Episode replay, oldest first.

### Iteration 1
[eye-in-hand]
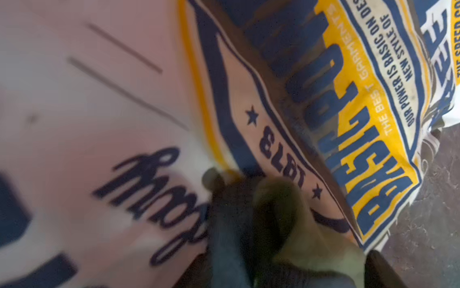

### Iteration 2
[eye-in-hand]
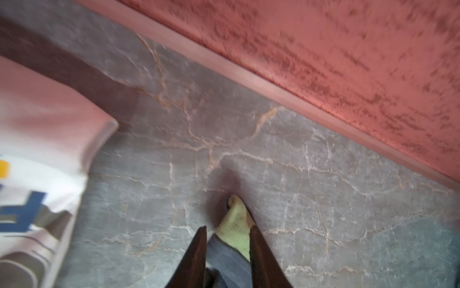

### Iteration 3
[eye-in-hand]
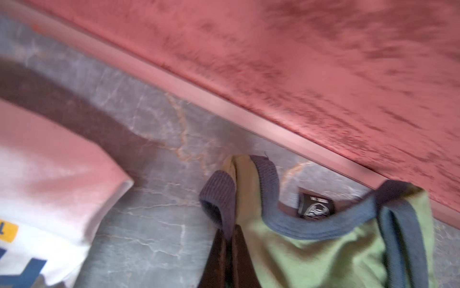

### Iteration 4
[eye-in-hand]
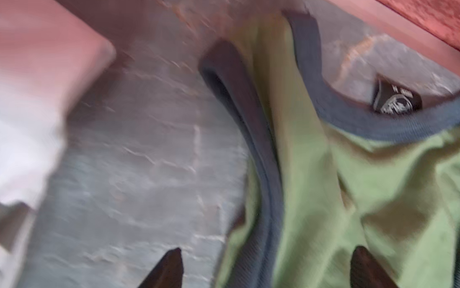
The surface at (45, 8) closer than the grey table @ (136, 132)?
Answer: Yes
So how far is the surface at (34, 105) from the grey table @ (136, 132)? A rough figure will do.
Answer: 5 cm
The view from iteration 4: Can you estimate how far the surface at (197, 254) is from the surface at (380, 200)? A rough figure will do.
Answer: 12 cm
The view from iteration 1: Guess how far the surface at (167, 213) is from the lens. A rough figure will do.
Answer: 10 cm
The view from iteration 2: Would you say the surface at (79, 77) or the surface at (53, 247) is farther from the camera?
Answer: The surface at (79, 77)
